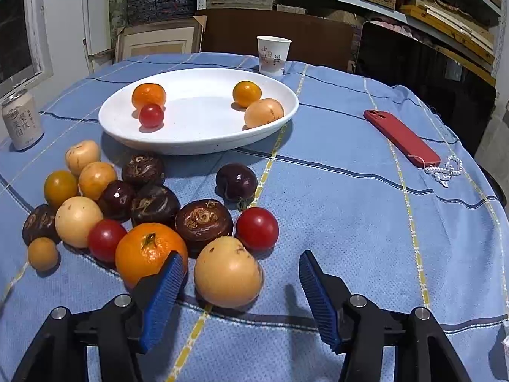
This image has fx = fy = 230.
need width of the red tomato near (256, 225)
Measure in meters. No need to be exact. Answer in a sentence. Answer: The width across the red tomato near (256, 225) works out to 0.03 metres.
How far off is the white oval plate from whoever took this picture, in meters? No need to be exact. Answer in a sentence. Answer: The camera sees the white oval plate at a depth of 0.28 metres.
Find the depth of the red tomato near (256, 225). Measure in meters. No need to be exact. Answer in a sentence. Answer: The image puts the red tomato near (256, 225) at a depth of 0.15 metres.
